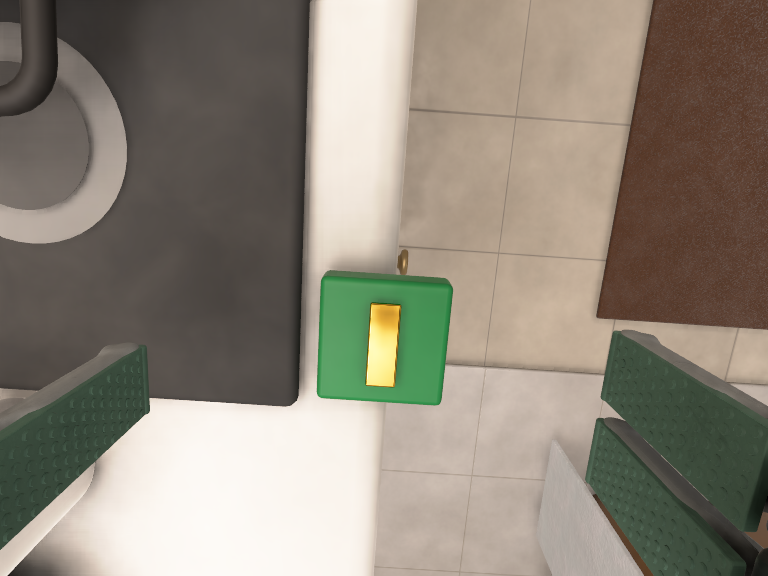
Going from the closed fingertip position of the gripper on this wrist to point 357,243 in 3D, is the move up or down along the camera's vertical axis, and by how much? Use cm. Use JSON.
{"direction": "up", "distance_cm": 6.0}

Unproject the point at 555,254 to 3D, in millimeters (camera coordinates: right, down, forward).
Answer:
(400, -78, 1091)

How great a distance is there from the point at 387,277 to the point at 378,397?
0.187 ft

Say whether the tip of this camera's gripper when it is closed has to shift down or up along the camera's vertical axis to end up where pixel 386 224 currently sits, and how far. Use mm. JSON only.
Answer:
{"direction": "up", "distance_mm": 69}

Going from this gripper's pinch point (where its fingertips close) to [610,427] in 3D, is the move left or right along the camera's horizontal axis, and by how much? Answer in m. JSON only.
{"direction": "right", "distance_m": 0.084}

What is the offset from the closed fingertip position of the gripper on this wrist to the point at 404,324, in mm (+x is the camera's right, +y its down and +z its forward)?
(13, -22, 41)

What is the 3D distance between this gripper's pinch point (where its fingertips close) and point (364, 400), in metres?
0.053

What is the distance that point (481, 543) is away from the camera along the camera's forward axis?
1.258 metres

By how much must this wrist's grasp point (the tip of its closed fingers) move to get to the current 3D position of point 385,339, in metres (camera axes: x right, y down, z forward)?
(0.004, -0.015, 0.039)

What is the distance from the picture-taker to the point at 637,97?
100.2 centimetres

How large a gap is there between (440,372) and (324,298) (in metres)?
0.064

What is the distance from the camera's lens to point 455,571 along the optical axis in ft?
4.198

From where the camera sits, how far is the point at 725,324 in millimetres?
1116

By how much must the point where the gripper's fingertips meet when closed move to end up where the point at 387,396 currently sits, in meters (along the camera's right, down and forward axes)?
(0.005, 0.013, 0.049)

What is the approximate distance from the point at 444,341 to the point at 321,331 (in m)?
0.056

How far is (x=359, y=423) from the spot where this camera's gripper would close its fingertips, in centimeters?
8.0

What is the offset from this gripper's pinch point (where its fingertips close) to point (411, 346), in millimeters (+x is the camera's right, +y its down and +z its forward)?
(16, -12, 43)

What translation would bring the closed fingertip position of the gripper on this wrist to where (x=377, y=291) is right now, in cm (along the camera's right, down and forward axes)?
(0.0, -3.7, 3.7)

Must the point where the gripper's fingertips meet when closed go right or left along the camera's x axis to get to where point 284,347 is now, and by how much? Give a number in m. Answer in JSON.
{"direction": "left", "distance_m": 0.044}

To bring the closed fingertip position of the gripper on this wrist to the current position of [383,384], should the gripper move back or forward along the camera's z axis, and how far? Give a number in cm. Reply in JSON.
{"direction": "forward", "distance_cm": 4.5}
